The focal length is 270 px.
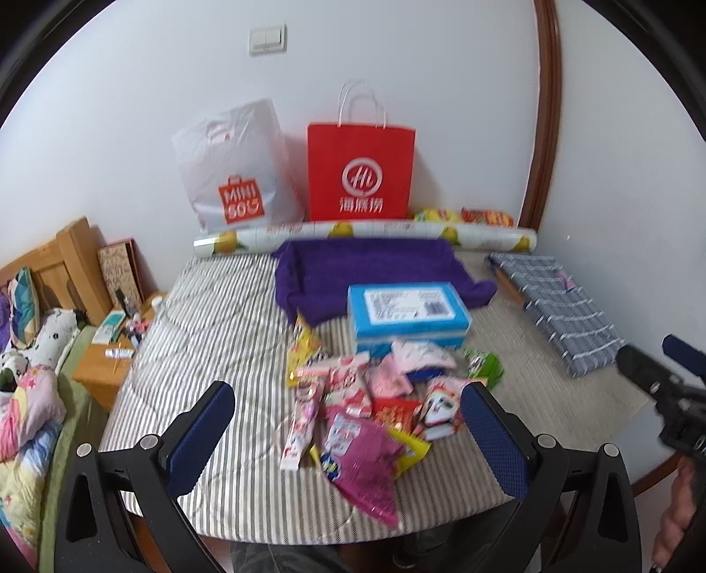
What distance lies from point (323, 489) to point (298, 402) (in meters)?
0.097

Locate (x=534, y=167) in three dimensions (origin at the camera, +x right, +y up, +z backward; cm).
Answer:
(59.2, 44.0, -62.7)

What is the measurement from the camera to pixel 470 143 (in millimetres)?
599

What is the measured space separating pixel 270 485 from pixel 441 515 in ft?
0.563

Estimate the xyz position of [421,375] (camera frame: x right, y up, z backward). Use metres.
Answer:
(0.085, -0.081, -0.301)

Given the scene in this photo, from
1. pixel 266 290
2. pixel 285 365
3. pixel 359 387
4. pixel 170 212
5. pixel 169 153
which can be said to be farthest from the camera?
pixel 170 212

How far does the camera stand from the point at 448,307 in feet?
1.150

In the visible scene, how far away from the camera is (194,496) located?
7.58 inches

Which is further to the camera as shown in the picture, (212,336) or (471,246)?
(471,246)

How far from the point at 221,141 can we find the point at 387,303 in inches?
16.79

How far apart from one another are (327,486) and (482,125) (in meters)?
0.858

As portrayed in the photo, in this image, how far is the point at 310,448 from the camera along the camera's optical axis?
25.3 centimetres

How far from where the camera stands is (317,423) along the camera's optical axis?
10.95 inches

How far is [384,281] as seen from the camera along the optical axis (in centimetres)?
49.1

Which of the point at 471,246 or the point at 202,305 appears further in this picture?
the point at 471,246

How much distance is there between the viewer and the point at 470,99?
514mm

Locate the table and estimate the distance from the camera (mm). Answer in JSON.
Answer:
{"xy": [199, 318], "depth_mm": 406}

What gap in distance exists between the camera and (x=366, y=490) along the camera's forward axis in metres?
0.181

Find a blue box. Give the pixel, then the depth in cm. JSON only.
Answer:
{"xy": [408, 315], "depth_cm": 33.6}
